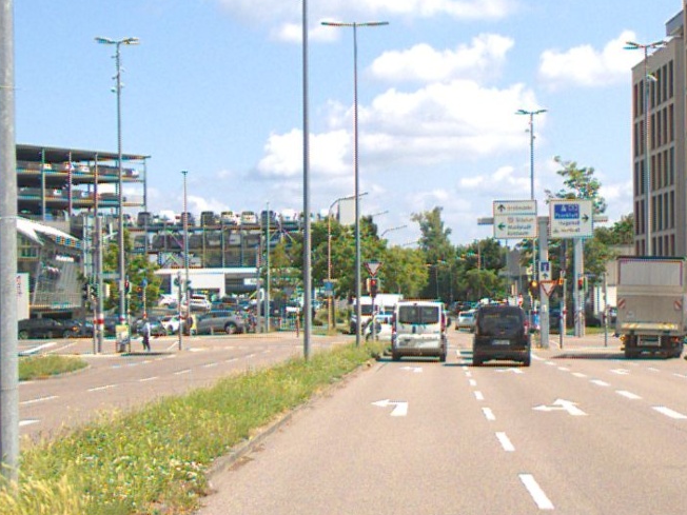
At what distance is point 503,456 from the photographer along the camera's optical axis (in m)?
18.7

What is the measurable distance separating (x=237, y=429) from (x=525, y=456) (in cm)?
340

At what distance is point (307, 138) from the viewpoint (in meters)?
41.8

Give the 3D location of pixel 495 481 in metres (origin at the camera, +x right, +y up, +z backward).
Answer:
(1.43, -2.01, -15.85)

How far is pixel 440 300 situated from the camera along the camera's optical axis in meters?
57.7

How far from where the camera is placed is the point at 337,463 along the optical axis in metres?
17.9

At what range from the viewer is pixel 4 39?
11.9 metres

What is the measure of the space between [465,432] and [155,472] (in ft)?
30.8

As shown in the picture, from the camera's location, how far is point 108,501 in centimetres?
1126

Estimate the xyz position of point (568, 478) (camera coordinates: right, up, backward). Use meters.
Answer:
(2.15, -2.01, -16.08)

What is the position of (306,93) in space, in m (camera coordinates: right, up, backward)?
(-0.89, 3.83, -41.78)

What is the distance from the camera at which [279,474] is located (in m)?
16.7

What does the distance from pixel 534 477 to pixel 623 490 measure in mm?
1142

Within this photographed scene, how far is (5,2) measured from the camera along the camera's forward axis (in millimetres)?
11901

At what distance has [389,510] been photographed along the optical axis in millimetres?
13515

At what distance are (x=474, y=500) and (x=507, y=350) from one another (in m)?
38.7
